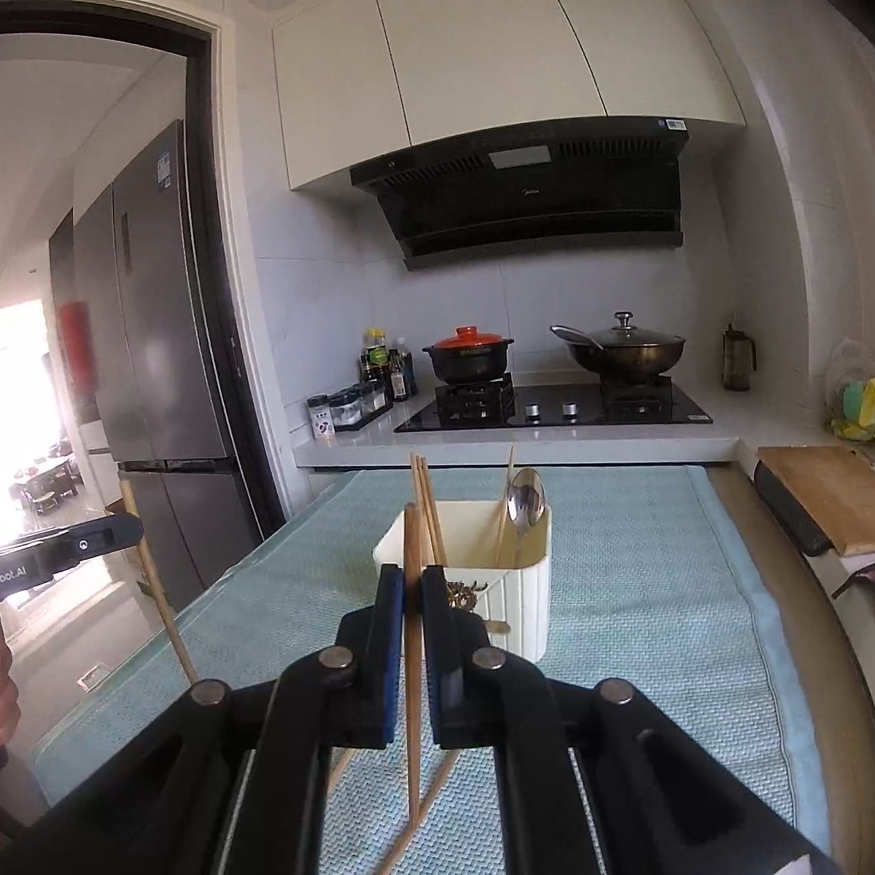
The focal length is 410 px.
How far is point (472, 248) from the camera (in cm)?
113.4
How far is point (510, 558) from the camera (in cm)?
43.1
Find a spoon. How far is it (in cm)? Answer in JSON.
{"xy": [526, 499], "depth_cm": 41.3}
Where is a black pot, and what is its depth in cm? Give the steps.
Location: (458, 365)
Edge pixels: (432, 367), (507, 359)
Size in pixels = √((507 − 432)² + (367 − 359)²) = 75 px
Actual size ≈ 20.3 cm
Distance from the camera = focal length × actual size ÷ size in pixels = 410 × 20.3 ÷ 75 = 111.0 cm
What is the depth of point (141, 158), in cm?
82.1
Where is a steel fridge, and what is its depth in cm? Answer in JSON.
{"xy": [182, 433], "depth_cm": 112.8}
